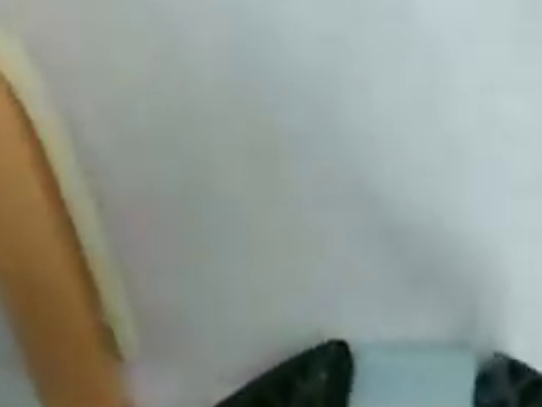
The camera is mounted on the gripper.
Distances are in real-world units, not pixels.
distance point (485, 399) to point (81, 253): 0.06 m.
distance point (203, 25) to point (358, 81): 0.02 m.
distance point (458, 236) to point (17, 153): 0.06 m.
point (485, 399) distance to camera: 0.12 m.
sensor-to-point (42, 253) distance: 0.14 m.
